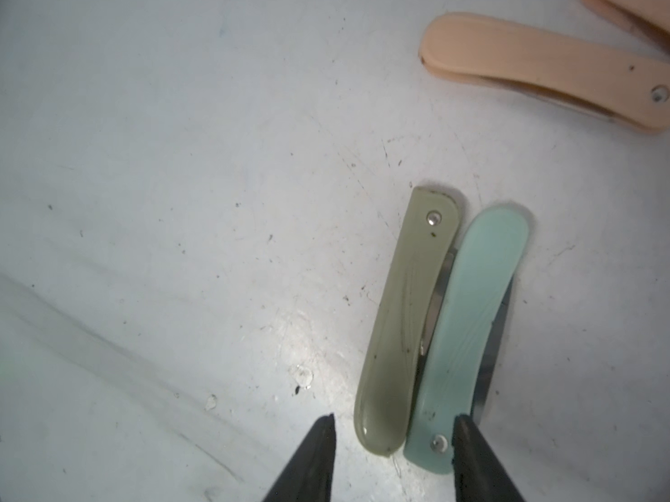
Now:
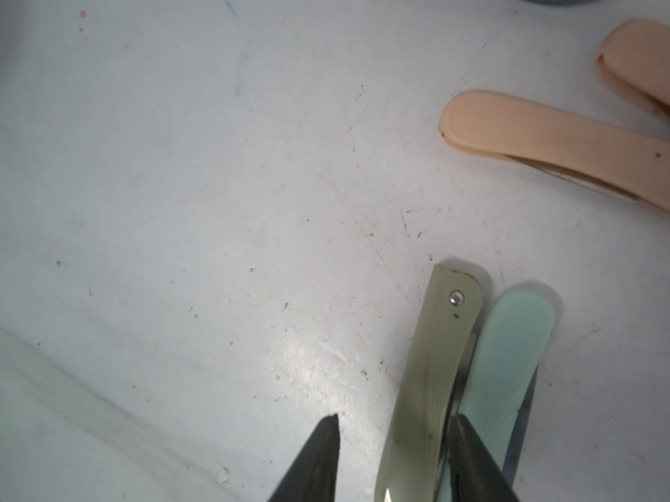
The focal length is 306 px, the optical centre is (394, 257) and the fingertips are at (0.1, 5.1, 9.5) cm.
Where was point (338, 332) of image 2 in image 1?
[321, 261]
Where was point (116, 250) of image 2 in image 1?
[106, 192]
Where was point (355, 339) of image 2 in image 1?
[337, 267]
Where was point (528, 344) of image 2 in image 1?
[502, 260]
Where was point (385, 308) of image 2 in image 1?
[366, 235]
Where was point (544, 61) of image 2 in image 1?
out of view
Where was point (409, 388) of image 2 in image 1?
[388, 307]
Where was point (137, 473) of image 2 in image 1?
[129, 404]
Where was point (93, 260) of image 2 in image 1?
[83, 203]
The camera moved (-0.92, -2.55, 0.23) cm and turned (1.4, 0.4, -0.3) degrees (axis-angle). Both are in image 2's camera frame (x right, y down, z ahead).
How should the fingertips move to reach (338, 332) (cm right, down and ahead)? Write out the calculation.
Match in image 1: (321, 261)
Lens distortion: small, but non-square pixels can throw off triangulation
Estimated depth ≈ 13.2 cm
Right of the camera ≈ -2.4 cm
Down from the camera ≈ 3.0 cm
Offset = (right, down, depth) − fingertips = (-2.4, 3.0, 13.2) − (0.1, 5.1, 9.5) = (-2.5, -2.1, 3.7) cm
Between the fingers? no
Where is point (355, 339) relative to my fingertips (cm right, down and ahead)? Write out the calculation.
Match in image 1: (337, 267)
Lens distortion: small, but non-square pixels can throw off triangulation
Estimated depth ≈ 13.0 cm
Right of the camera ≈ -1.7 cm
Down from the camera ≈ 3.2 cm
Offset = (right, down, depth) − fingertips = (-1.7, 3.2, 13.0) − (0.1, 5.1, 9.5) = (-1.8, -1.9, 3.5) cm
Between the fingers? no
